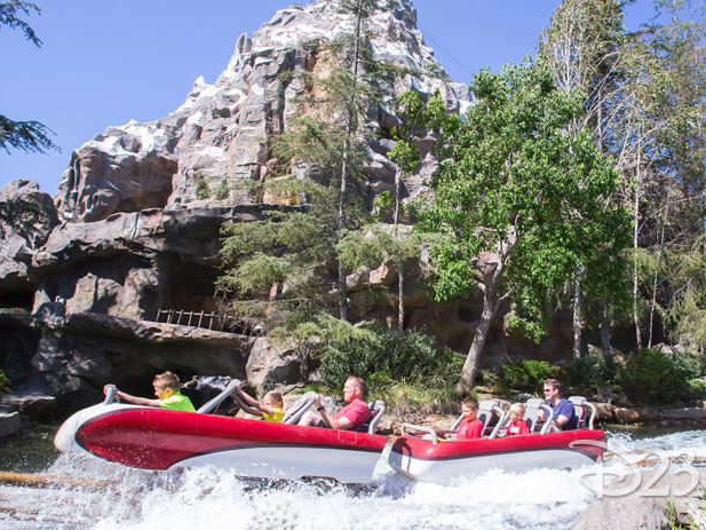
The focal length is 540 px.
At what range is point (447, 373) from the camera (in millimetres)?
14699

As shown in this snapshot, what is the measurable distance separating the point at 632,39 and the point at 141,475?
21693 mm

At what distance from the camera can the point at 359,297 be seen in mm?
17803

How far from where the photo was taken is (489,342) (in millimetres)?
20035

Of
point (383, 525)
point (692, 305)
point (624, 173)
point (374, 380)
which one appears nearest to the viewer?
point (383, 525)

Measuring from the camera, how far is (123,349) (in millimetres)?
17021

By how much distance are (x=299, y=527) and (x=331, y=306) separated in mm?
11129

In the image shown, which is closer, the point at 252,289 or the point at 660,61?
the point at 252,289

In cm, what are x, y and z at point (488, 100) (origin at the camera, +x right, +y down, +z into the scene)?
(408, -497, 1600)

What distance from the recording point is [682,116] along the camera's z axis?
1676cm

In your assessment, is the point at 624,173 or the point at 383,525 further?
the point at 624,173

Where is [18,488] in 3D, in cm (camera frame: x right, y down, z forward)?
(-282, 189, 465)

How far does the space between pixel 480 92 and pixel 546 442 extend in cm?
1165

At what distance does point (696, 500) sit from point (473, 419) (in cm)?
370

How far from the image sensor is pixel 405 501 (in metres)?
6.44

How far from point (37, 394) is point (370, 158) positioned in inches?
467

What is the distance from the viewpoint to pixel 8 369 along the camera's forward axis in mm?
17525

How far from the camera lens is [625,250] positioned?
17598 millimetres

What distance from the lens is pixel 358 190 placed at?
21.7 meters

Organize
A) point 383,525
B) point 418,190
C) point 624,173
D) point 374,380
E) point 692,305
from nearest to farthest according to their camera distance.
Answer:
point 383,525
point 374,380
point 692,305
point 624,173
point 418,190

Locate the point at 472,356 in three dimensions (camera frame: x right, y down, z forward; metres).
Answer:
(3.32, 2.55, 14.76)

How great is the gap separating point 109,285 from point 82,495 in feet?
55.6

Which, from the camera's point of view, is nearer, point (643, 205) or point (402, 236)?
point (402, 236)
